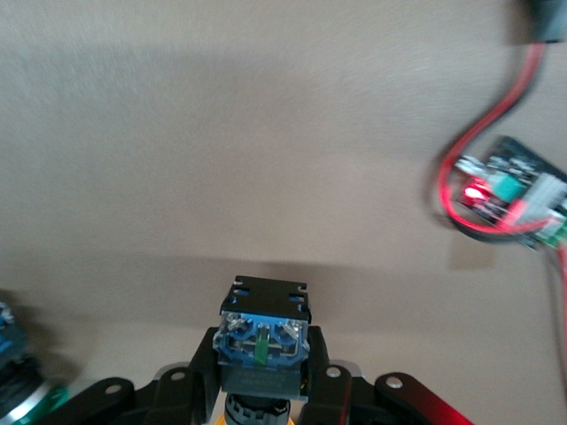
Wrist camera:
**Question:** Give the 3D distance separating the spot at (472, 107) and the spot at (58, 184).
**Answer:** 7.4 inches

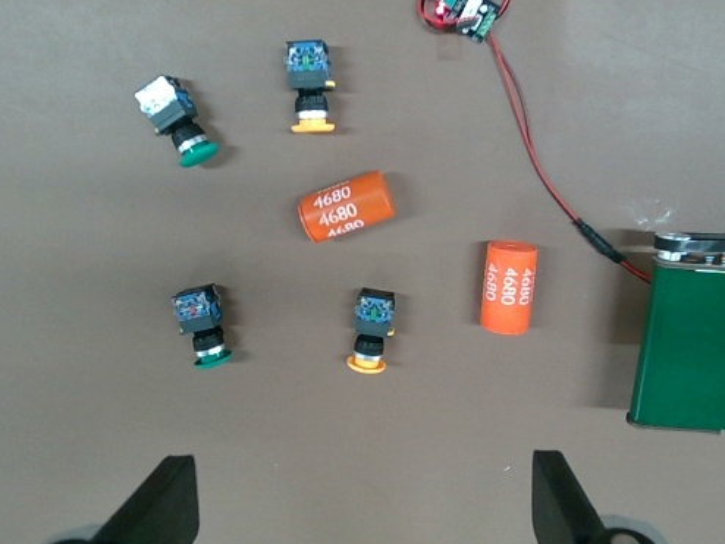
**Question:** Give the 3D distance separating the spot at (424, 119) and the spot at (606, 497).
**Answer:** 17.6 inches

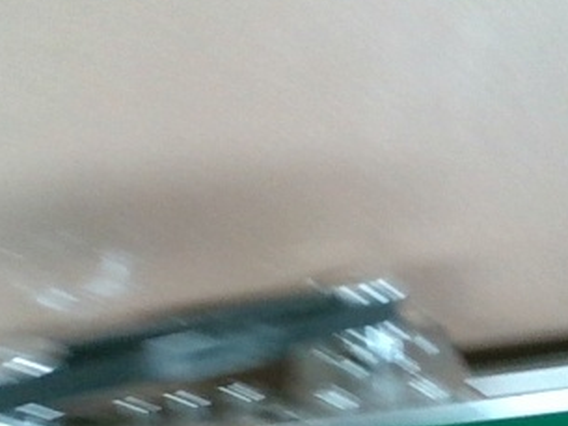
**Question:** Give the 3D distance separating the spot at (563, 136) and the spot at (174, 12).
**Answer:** 5.0 inches

